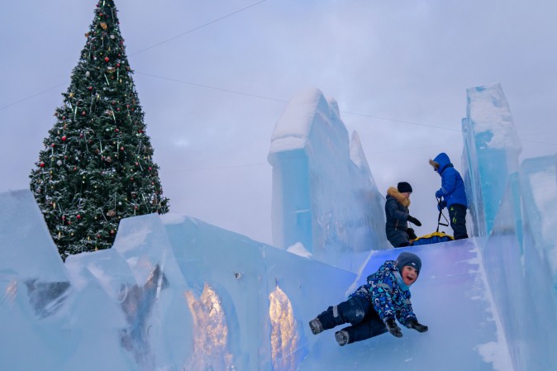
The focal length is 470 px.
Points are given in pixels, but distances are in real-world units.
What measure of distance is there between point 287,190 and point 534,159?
2691 millimetres

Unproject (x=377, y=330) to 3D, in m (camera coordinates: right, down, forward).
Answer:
(0.70, 1.04, 3.32)

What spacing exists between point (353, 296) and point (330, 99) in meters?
3.84

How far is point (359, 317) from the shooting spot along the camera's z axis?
10.6 ft

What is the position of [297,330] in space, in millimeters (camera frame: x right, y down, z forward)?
(132, 1019, 3290)

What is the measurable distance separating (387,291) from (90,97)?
7.01 meters

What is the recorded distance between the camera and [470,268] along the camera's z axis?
4.49m

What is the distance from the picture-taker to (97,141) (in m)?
8.19

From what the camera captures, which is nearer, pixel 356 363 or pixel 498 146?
pixel 356 363

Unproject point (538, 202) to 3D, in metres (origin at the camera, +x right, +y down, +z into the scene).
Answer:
(0.87, 0.06, 1.54)

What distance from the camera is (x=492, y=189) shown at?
4.83 meters

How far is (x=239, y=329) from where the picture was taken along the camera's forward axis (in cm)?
245

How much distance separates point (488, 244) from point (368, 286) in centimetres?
109

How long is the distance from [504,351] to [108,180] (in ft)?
21.9

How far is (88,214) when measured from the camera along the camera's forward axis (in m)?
7.54

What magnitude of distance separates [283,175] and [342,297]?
1.30 meters

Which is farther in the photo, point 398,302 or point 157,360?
point 398,302

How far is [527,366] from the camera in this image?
2.00 m

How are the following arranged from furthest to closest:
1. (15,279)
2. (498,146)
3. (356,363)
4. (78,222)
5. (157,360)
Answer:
(78,222) → (498,146) → (356,363) → (157,360) → (15,279)

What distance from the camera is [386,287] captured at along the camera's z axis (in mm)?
3303

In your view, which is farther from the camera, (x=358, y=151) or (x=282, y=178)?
(x=358, y=151)

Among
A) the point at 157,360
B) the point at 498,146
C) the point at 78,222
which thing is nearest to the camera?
the point at 157,360

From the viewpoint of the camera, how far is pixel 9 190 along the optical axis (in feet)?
4.69
